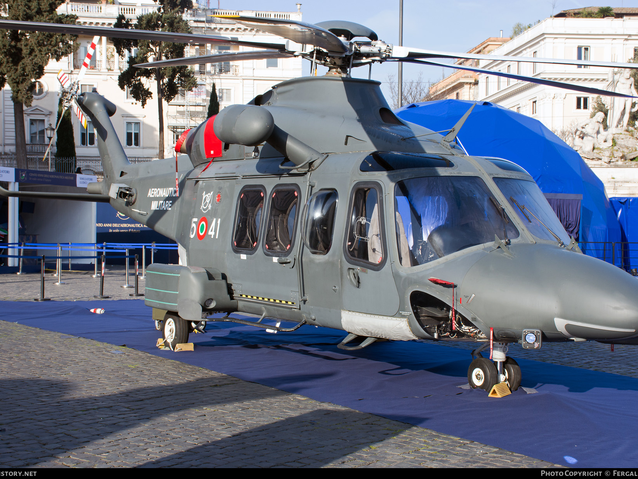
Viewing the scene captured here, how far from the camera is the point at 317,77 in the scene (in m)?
8.07

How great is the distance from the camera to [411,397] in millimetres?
6490

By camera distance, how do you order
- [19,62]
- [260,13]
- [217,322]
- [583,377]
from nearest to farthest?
[583,377]
[217,322]
[19,62]
[260,13]

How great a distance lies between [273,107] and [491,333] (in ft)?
14.1

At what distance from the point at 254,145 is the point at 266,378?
2.81 meters

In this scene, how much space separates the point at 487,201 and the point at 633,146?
36.0 m

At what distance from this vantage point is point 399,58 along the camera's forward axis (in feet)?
23.6

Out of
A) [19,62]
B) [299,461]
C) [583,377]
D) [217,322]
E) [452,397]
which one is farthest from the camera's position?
[19,62]

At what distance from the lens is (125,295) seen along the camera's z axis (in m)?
16.5

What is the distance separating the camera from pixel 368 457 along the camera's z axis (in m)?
4.62

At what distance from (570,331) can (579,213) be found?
19.3 m

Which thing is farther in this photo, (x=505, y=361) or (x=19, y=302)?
(x=19, y=302)

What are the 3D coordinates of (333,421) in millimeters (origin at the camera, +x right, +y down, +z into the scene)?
(132, 1669, 5604)

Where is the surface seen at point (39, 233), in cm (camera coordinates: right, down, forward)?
(-1282, -28, 2825)

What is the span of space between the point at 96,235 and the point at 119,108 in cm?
3243

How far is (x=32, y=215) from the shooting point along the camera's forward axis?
28569 mm

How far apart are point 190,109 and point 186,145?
52016mm

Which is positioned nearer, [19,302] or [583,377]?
[583,377]

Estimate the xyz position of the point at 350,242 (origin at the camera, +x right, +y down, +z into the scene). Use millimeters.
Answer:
(352, 36, 6742)

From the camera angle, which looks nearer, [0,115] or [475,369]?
[475,369]

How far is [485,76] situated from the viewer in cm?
7920

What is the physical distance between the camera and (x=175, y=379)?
7358 mm

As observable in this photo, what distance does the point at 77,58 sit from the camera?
55.9 metres
